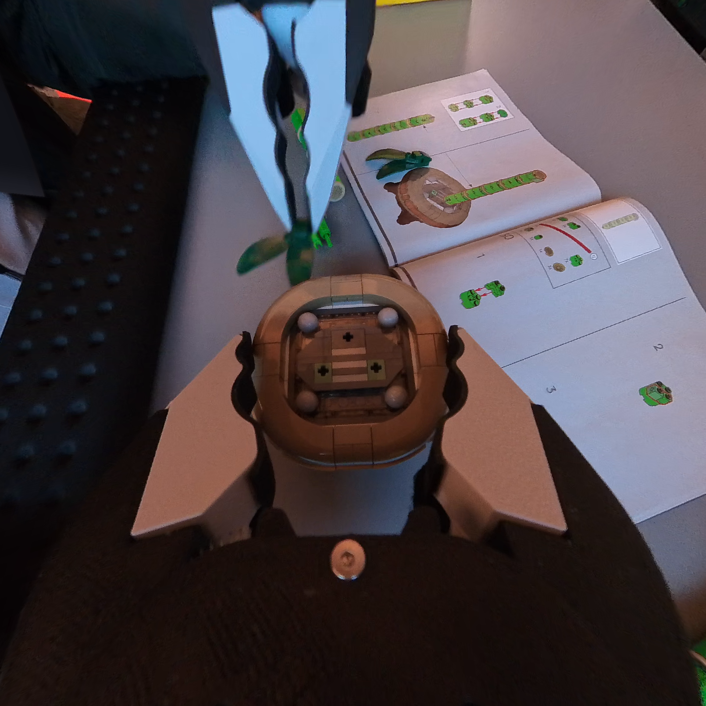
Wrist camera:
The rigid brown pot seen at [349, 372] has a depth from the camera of 13.4 centimeters.
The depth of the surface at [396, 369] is 13.4 centimeters.
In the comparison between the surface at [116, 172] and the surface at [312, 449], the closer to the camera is the surface at [312, 449].
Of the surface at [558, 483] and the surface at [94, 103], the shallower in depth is the surface at [558, 483].
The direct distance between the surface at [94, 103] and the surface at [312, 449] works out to 38.1 centimeters.
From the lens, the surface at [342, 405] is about 13.4 centimeters away.
